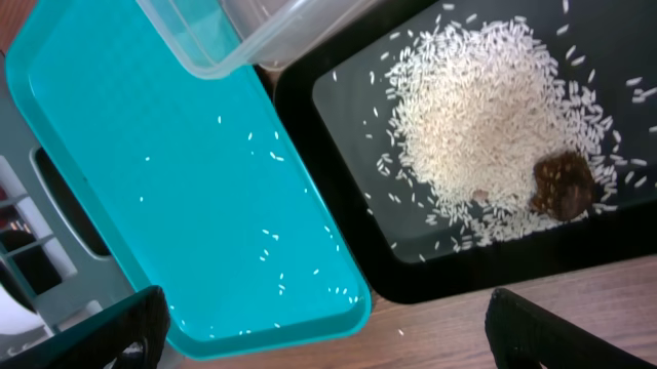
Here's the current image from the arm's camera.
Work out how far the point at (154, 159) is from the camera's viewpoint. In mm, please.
342 millimeters.
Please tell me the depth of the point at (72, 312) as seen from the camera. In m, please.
0.362 meters.
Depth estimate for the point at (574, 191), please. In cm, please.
18.9 centimeters.
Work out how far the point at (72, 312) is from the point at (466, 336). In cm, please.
40.5 centimeters.
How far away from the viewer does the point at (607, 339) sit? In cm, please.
23.4 centimeters.
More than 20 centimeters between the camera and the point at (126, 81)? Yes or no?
Yes.
